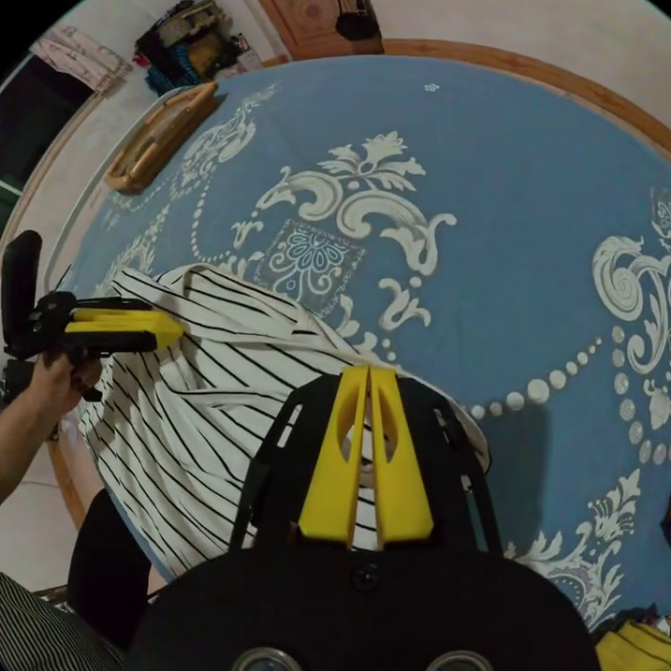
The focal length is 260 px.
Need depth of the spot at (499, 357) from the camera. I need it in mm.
272 millimetres

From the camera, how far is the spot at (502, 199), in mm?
319 millimetres

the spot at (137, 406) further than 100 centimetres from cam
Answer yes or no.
No

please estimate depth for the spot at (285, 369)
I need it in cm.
35.1 centimetres

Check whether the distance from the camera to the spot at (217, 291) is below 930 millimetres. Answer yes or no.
Yes

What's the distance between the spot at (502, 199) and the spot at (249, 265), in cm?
41.7 centimetres

